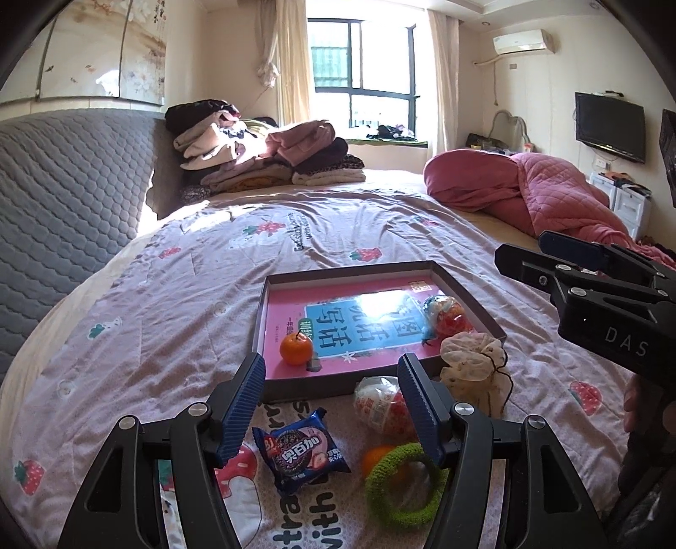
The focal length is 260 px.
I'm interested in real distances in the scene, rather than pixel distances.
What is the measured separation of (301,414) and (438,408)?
0.194 m

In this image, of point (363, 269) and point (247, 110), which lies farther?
point (247, 110)

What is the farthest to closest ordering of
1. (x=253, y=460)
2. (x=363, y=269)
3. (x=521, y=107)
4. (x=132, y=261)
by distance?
(x=521, y=107)
(x=132, y=261)
(x=363, y=269)
(x=253, y=460)

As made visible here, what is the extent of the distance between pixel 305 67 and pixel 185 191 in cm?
192.9

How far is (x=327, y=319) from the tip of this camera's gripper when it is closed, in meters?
0.238

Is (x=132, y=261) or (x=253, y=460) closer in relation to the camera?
(x=253, y=460)

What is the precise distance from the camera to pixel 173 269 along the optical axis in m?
0.497

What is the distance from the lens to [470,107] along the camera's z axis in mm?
2343

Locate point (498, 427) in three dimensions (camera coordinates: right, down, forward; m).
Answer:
(0.056, 0.046, 0.066)

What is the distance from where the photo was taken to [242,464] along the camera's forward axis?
0.183 metres

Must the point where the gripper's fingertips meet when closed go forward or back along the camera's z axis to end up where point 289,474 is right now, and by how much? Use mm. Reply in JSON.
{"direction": "forward", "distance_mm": 36}

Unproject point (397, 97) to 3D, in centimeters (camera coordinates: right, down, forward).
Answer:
(89.3, -268.5, 284.6)

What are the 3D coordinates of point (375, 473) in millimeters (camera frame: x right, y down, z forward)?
(30, 132, 152)

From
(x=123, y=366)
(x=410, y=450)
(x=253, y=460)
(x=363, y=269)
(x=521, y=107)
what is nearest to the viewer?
(x=410, y=450)

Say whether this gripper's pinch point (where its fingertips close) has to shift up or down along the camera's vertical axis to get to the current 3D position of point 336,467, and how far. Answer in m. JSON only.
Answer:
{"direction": "down", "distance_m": 0.110}

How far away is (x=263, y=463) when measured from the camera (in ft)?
0.612

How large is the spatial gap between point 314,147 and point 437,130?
6.967 feet

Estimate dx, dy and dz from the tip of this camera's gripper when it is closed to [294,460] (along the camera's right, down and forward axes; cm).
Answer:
(-3.2, 10.3, 4.6)

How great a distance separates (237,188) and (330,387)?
124.0 centimetres

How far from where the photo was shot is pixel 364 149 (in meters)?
2.650

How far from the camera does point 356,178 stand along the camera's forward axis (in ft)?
4.166

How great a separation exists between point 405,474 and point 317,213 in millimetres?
706

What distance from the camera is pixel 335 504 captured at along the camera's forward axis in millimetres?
163

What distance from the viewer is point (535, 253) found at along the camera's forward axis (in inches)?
4.21

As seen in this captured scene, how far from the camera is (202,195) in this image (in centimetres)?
115.5

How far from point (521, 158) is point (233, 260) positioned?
44.62 inches
